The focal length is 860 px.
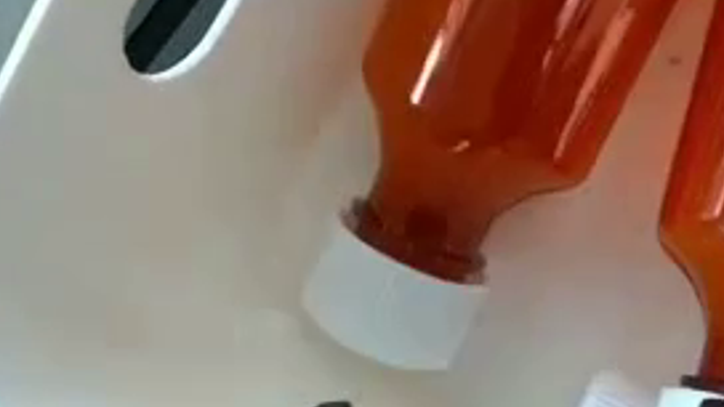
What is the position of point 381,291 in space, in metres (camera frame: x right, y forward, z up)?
(0.003, 0.133, -0.014)

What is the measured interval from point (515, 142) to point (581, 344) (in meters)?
0.05

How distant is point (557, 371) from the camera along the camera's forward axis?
0.16m

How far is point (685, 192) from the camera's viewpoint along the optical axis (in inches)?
4.68

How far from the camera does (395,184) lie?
0.446 ft

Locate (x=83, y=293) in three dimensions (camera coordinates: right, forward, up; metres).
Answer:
(-0.037, 0.120, -0.012)

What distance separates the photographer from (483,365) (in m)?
0.16

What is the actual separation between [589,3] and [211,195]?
64mm

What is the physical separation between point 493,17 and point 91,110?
0.06 m

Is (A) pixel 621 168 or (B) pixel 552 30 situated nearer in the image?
(B) pixel 552 30

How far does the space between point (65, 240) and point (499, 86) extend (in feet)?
0.21

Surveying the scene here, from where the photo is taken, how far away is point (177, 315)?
0.445ft

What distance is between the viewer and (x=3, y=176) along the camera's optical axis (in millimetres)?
104

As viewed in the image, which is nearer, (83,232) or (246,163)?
(83,232)

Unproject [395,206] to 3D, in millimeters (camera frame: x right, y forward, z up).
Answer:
(6, 137, -1)

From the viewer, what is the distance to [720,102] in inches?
4.64

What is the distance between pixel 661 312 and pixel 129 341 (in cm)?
9.1

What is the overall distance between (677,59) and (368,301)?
68 millimetres

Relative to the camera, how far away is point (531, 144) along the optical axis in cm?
12.8

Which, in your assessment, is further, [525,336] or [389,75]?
[525,336]

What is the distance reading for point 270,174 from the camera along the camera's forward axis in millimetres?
148
